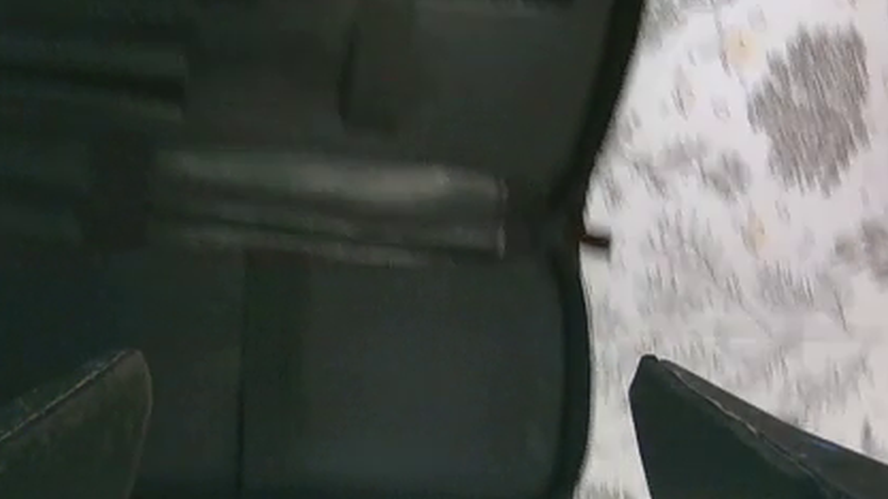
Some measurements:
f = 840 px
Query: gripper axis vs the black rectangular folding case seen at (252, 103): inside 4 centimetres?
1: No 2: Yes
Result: 1
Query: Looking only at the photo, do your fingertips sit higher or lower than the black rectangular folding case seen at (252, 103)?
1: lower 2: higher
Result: 1
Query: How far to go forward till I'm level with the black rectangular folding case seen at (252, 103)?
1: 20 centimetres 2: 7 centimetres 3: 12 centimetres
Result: 3
